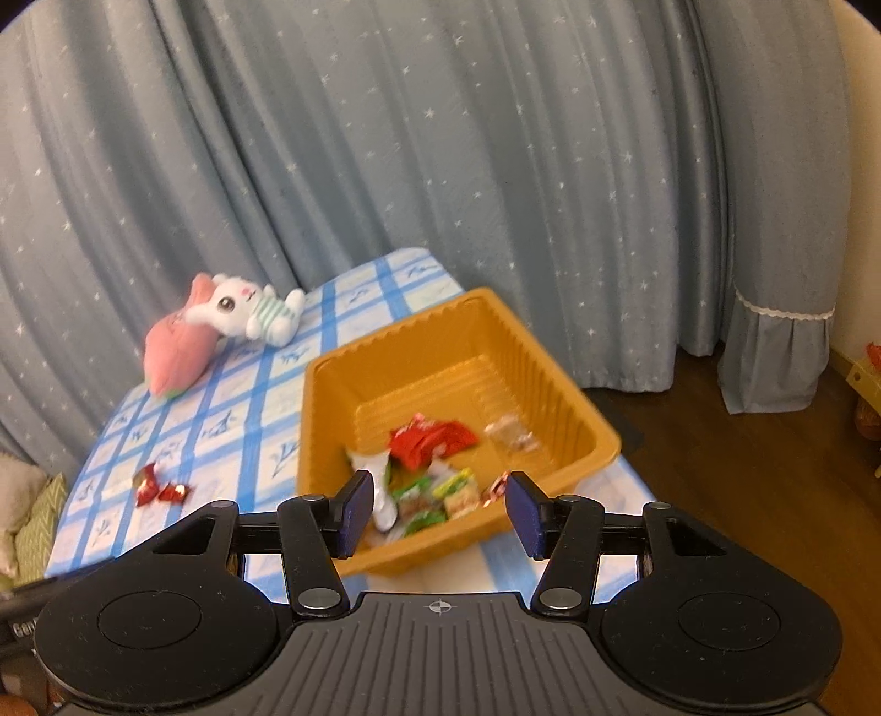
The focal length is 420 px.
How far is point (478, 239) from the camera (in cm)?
90.8
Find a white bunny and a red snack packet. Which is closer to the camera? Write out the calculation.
White bunny: pixel (246, 309), depth ~ 59.9 cm
Red snack packet: pixel (427, 438), depth ~ 33.9 cm
Depths: 33.9 < 59.9
Closer to the camera: red snack packet
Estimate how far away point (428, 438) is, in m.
0.340
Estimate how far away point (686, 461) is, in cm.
104.6
